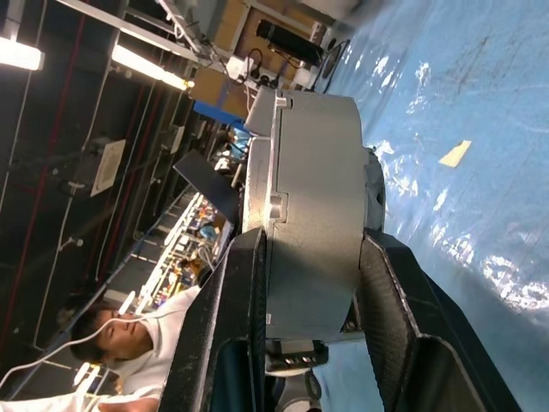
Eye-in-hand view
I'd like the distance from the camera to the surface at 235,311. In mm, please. 65 millimeters
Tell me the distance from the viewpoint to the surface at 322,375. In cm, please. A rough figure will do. 38 centimeters
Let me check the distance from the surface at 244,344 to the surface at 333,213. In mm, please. 41 millimeters
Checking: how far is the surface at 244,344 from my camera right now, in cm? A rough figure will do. 6 centimeters
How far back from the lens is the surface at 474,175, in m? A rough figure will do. 0.26 meters
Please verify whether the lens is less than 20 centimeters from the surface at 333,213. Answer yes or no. yes
